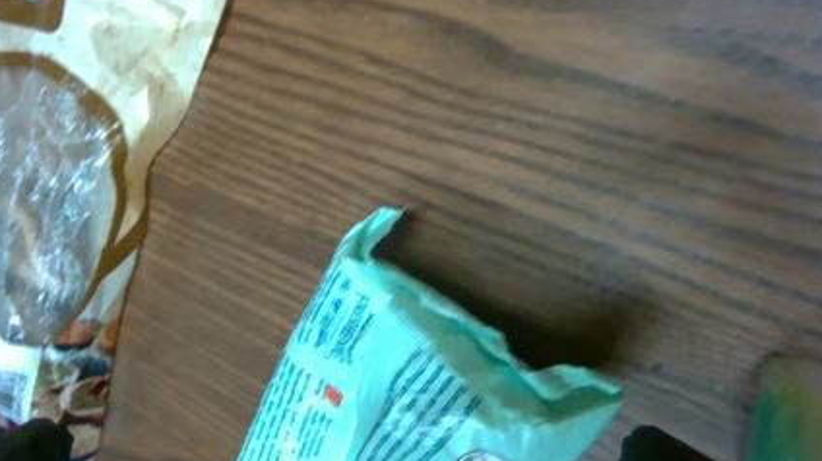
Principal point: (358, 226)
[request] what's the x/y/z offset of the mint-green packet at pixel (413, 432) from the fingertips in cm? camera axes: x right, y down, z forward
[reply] (1.2, 0.9, 3.9)
